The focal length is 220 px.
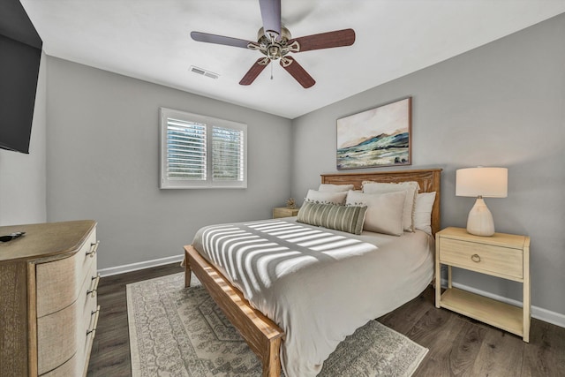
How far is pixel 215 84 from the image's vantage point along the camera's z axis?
313cm

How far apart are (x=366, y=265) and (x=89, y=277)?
69.9 inches

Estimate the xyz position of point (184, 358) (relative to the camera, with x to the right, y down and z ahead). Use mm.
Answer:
(-666, 1152, 1478)

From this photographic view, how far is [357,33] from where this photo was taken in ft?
6.84

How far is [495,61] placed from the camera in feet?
7.17

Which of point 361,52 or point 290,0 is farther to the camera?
point 361,52

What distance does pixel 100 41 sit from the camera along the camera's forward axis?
2250 mm

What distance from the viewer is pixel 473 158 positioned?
7.60ft

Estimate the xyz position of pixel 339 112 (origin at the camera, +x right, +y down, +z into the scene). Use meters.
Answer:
(0.97, -1.29, 3.71)

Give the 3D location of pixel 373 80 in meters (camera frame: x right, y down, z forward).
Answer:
(1.26, -1.48, 3.01)

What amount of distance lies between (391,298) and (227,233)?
1.50 m

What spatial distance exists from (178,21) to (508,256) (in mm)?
3411

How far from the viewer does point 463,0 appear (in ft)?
5.63

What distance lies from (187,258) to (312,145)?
2.94 metres

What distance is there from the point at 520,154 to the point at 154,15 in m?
3.55

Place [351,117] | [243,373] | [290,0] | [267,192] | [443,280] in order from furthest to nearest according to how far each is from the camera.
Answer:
[267,192]
[351,117]
[443,280]
[290,0]
[243,373]

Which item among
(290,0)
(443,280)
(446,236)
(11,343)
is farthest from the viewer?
(443,280)

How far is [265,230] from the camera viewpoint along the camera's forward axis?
229 centimetres

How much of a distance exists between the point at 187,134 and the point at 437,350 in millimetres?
3691

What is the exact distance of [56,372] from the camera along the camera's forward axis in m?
0.86

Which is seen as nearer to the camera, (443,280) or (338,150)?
(443,280)

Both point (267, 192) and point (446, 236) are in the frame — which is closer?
point (446, 236)

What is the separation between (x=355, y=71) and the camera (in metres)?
2.79
